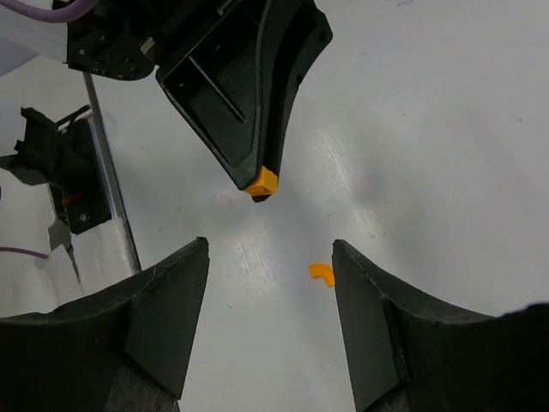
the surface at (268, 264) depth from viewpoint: 0.45 m.
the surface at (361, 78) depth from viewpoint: 0.48 m.
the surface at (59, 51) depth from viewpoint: 0.26 m.
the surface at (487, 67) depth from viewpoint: 0.44 m.
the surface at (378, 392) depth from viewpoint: 0.08 m.
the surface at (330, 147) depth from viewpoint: 0.47 m.
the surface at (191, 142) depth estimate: 0.53 m.
